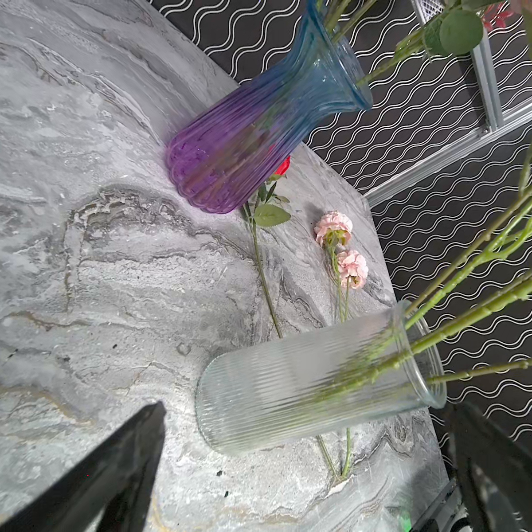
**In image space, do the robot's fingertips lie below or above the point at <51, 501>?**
The robot's fingertips appear above the point at <51, 501> in the photo.

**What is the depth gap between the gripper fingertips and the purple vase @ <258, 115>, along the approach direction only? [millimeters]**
Looks like 251 millimeters.

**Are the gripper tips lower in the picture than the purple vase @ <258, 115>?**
Yes.

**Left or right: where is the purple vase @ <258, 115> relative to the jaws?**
Should be left.

